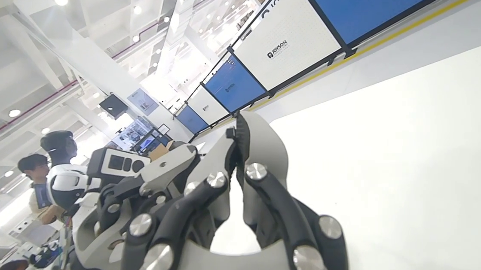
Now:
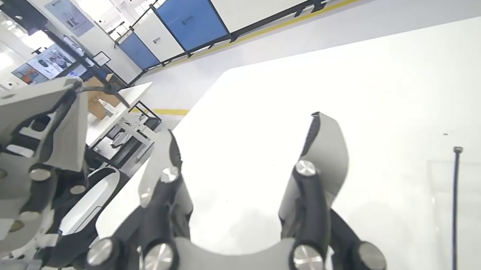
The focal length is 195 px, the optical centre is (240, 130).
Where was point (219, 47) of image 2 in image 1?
[260, 104]
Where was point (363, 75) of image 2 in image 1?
[409, 104]
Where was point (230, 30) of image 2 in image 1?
[268, 88]
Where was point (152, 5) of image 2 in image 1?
[201, 82]
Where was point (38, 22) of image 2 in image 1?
[122, 109]
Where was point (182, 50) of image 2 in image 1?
[227, 112]
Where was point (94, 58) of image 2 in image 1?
[158, 130]
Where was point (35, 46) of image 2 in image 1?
[118, 127]
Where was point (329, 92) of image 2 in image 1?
[377, 125]
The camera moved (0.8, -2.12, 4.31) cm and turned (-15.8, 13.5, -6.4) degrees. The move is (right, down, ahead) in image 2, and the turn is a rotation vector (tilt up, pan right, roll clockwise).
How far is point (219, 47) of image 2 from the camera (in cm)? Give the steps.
Match in image 1: (260, 104)
Lens distortion: small
With the camera's turn undone = (260, 104) rotated by (15.8, -13.5, 6.4) degrees = (220, 45)
Parallax in y = 45 - 47 = -2 px, too small to triangulate
Depth by eye ≈ 300.2 cm
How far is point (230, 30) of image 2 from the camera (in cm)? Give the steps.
Match in image 1: (268, 88)
Lens distortion: small
With the camera's turn undone = (268, 88) rotated by (15.8, -13.5, 6.4) degrees = (230, 28)
Parallax in y = 28 - 30 = -2 px, too small to triangulate
Depth by eye ≈ 291.7 cm
